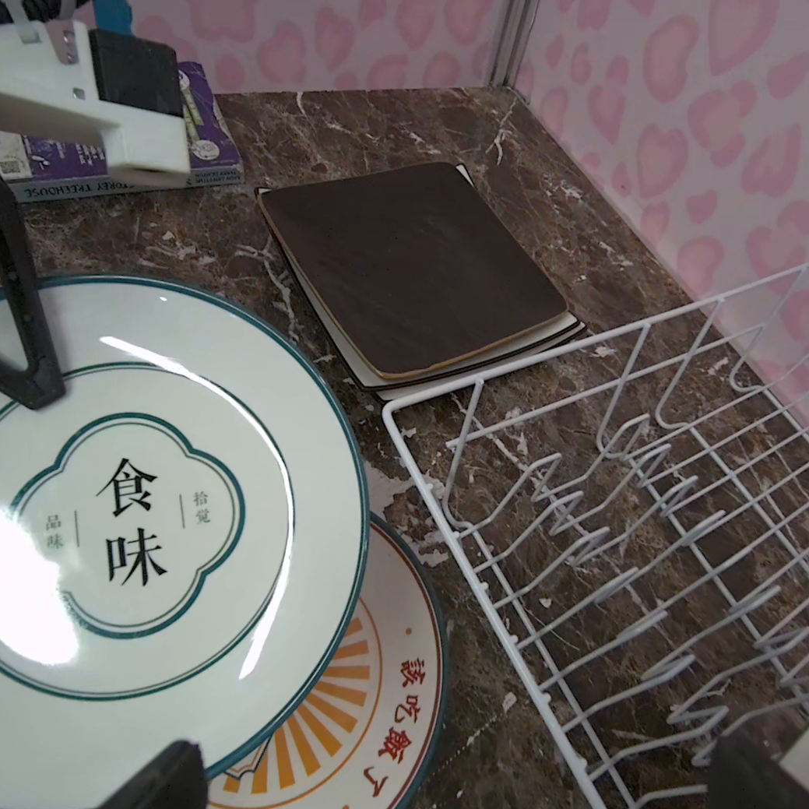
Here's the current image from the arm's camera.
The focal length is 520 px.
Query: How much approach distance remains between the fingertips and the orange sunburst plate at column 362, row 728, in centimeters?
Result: 13.5 centimeters
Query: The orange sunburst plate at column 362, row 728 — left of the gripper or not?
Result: Yes
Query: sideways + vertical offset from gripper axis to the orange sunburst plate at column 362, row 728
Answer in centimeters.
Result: Left: 4.9 centimeters, down: 16.1 centimeters
